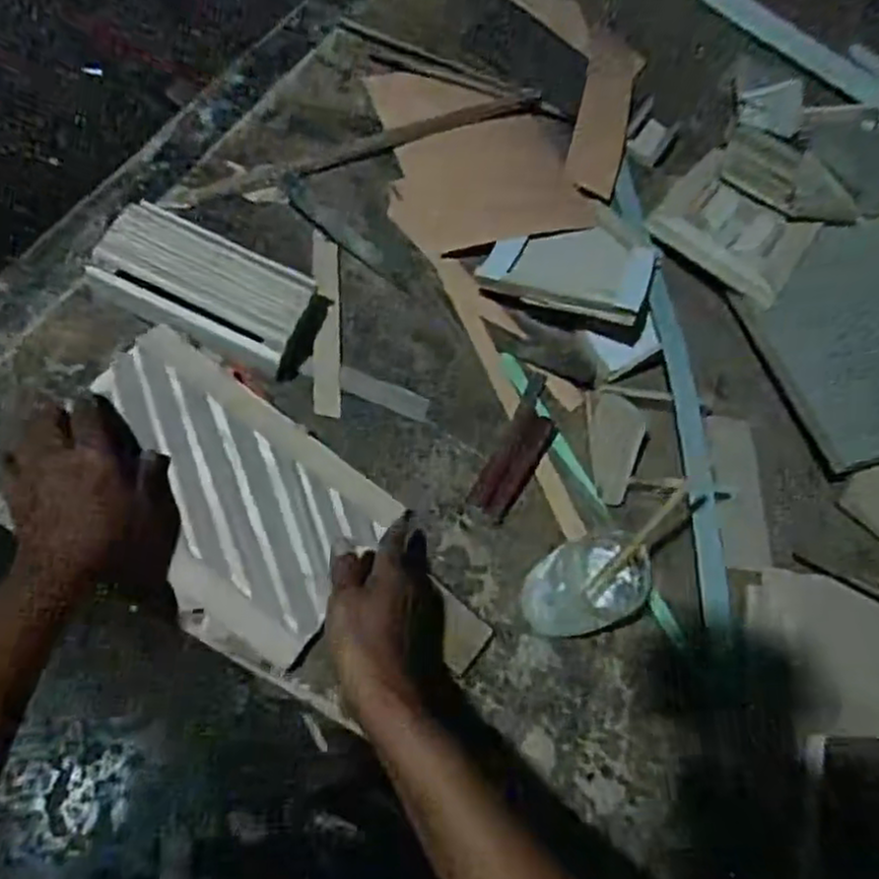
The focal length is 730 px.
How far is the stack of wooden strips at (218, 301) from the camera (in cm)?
57.4
